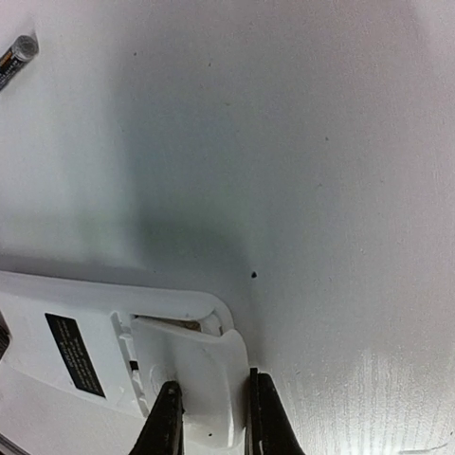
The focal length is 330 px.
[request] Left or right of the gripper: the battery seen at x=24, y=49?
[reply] left
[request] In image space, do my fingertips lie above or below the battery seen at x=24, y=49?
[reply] below
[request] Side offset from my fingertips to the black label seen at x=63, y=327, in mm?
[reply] left: 53
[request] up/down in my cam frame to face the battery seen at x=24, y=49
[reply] up
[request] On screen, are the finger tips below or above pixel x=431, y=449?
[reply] above
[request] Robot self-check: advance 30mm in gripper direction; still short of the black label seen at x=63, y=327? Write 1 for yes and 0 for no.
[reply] 0
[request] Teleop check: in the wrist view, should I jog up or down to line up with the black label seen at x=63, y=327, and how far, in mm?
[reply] up: 9
